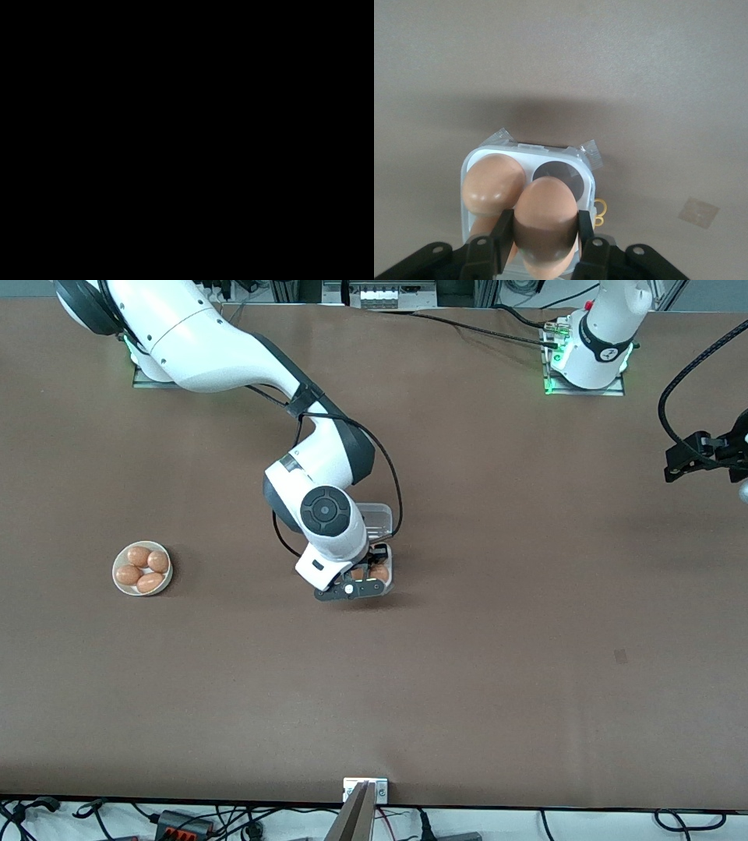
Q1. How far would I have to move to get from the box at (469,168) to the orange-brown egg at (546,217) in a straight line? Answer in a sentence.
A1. That's roughly 2.6 in.

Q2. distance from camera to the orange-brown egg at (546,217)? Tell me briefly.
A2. Roughly 5.5 in from the viewpoint.

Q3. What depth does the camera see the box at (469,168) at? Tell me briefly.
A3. Estimated at 6.4 in.

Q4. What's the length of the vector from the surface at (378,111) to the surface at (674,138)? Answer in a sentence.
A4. That's roughly 10.3 in.

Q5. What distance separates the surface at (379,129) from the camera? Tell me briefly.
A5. 8.3 in, roughly.

